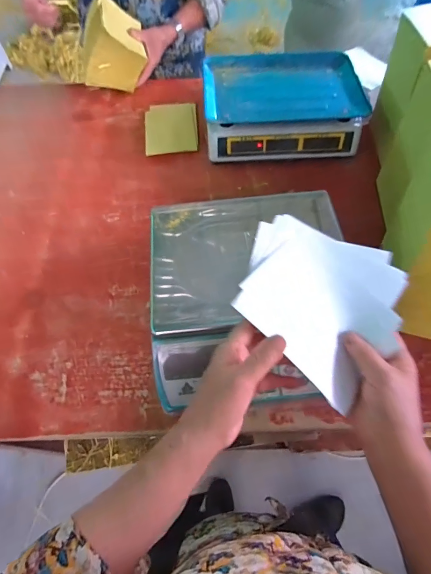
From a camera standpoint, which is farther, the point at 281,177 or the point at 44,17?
the point at 44,17

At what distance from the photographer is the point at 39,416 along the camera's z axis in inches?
19.37

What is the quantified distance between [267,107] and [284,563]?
28.69 inches

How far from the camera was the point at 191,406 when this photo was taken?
1.052 ft

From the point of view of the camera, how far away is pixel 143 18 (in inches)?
34.51

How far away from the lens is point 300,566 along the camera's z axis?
248 millimetres

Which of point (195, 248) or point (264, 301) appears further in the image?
point (195, 248)

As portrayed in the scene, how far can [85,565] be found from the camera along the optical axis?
26.9cm

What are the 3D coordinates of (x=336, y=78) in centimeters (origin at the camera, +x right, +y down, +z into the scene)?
(25.9, -44.8, 71.0)

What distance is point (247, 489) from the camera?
1.210 m

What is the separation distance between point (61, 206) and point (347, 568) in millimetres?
728

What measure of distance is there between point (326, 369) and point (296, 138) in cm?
51.2

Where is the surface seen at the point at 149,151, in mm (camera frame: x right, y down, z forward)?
(-148, -306, 747)

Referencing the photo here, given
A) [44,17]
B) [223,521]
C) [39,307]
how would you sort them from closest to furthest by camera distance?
[223,521], [39,307], [44,17]

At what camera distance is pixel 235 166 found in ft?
2.412

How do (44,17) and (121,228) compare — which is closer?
(121,228)

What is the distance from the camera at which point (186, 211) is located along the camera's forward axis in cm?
53.5

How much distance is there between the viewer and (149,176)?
0.725 metres

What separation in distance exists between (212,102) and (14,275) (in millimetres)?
511

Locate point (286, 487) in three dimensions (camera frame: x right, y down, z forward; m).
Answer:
(0.260, 0.734, 1.206)

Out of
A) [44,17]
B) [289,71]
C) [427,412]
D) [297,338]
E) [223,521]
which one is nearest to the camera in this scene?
[297,338]

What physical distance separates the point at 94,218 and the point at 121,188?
0.311 feet

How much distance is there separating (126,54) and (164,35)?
0.473ft
